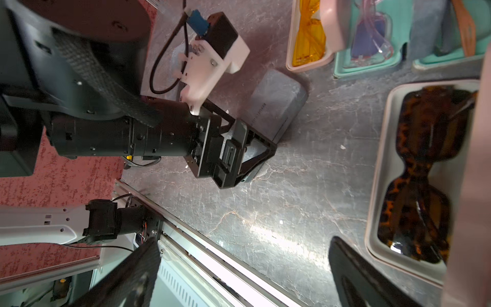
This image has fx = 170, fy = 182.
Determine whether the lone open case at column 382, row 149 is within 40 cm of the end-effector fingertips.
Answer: yes
